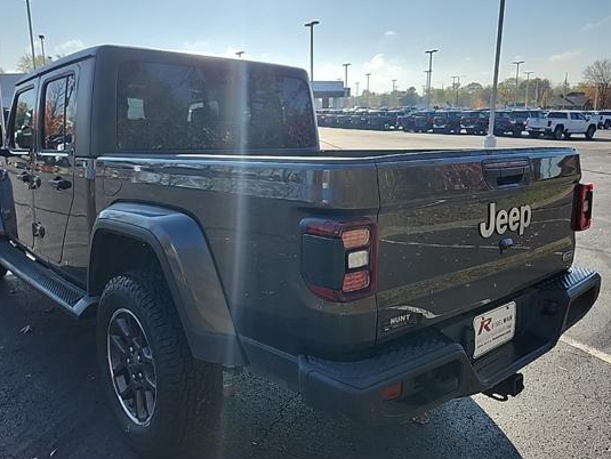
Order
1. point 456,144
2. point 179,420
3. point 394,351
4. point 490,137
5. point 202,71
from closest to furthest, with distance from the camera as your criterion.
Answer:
1. point 394,351
2. point 179,420
3. point 202,71
4. point 490,137
5. point 456,144

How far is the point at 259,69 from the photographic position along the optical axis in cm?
390

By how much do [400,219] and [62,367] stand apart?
283cm

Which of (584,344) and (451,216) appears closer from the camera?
(451,216)

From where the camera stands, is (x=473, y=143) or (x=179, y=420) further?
(x=473, y=143)

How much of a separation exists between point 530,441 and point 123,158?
2.65 meters

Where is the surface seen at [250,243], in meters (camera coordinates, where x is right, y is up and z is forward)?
(-0.22, -0.06, 2.06)

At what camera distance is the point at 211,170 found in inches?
87.0

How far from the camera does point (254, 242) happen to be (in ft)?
6.71

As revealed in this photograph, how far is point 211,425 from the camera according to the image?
8.26 ft

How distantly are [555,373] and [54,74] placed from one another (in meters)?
4.06

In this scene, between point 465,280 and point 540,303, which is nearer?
point 465,280

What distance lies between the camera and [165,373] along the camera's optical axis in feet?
7.88

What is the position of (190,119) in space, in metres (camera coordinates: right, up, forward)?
(-0.78, 0.74, 3.47)

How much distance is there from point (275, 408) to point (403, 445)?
786 millimetres

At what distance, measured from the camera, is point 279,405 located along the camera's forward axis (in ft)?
10.4

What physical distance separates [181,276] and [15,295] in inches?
147

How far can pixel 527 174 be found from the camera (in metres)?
2.49

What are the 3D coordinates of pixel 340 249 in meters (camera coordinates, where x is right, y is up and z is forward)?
(0.12, -0.07, 1.79)

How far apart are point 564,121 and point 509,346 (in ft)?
114

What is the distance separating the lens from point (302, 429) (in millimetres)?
2917

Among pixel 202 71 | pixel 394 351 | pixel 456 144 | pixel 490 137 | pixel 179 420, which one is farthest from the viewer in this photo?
pixel 456 144

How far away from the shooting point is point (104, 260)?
118 inches
